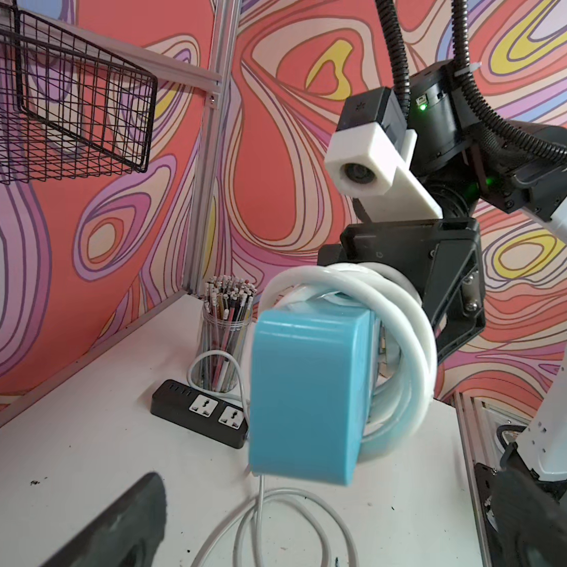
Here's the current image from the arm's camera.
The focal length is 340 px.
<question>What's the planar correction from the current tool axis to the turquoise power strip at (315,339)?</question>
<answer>Left: 0.4 centimeters / up: 3.4 centimeters.</answer>
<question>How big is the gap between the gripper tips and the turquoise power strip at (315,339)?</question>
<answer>4.0 centimeters.</answer>
